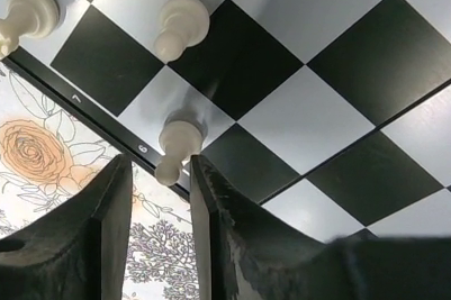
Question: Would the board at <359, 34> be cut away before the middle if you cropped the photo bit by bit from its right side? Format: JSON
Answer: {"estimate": "yes"}

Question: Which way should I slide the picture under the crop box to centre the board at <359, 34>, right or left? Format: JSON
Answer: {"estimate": "left"}

